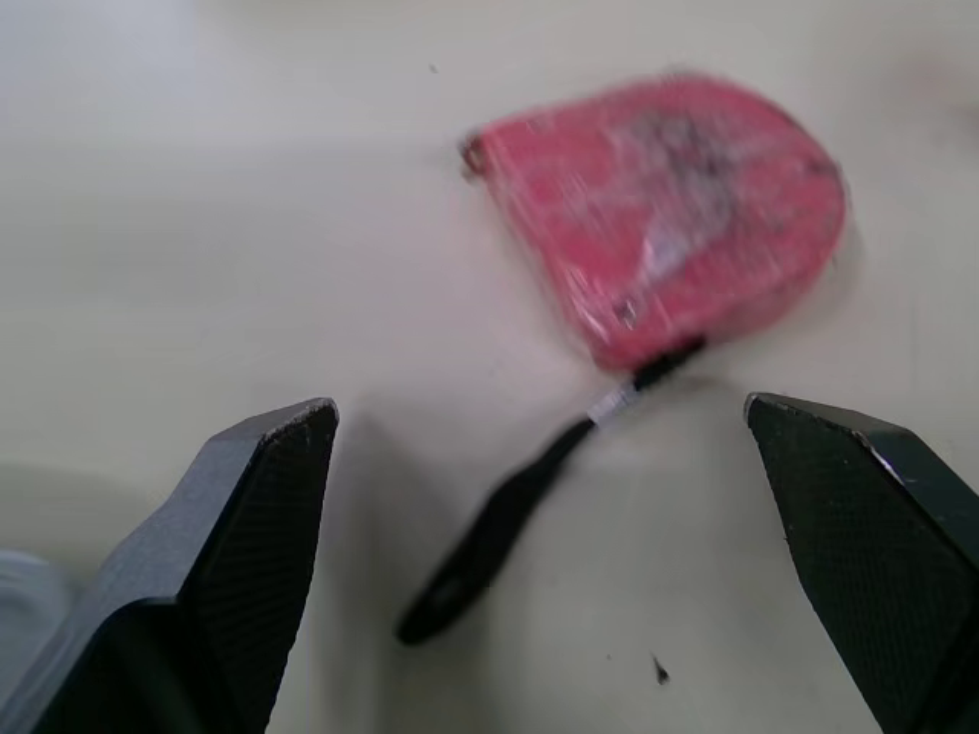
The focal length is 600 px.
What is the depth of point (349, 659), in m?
0.088
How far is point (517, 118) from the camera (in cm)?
11.7
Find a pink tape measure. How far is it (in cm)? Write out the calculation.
Position in the image: (673, 214)
Edge pixels: (529, 257), (831, 158)
Apparent size = sqrt((831 - 529)^2 + (257 - 158)^2) = 318 px
True size ≈ 5.7 cm
Distance from the camera = focal length * true size / apparent size = 600 * 5.7 / 318 = 10.8 cm
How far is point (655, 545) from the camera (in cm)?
9.3
